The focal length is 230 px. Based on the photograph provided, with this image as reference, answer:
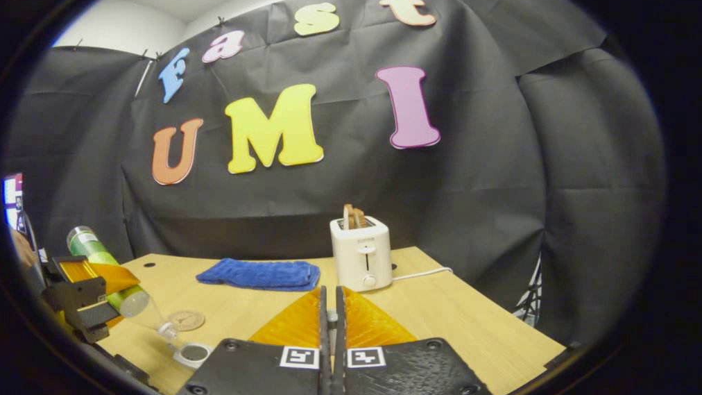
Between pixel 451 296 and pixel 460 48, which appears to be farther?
pixel 460 48

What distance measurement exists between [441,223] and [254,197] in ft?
1.98

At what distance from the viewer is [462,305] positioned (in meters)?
0.33

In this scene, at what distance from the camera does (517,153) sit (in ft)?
1.78

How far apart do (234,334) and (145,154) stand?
0.97 m

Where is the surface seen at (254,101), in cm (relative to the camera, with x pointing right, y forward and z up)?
(-34.0, 67.6, 39.3)

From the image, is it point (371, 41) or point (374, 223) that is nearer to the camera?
point (374, 223)

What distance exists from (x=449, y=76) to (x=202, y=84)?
98.8 cm

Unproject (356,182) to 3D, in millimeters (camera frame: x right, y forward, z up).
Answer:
(16, 656, 51)

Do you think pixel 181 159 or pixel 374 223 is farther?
pixel 181 159

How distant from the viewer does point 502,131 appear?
0.55m

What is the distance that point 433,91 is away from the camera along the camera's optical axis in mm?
584

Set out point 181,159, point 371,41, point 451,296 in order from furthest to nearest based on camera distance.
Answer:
point 181,159, point 371,41, point 451,296

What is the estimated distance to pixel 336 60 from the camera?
653mm

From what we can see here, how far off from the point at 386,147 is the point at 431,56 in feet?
1.35

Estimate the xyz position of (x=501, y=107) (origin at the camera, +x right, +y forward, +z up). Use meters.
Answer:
(0.492, 0.541, 0.318)

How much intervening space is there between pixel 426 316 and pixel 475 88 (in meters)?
0.72

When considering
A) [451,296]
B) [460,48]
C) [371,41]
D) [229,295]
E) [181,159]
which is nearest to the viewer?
[451,296]

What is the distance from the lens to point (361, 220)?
0.53 metres

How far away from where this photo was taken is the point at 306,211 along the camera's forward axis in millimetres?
668

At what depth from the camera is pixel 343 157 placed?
25.63 inches

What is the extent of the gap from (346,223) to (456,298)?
0.33 m

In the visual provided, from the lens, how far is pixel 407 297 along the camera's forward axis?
1.349ft
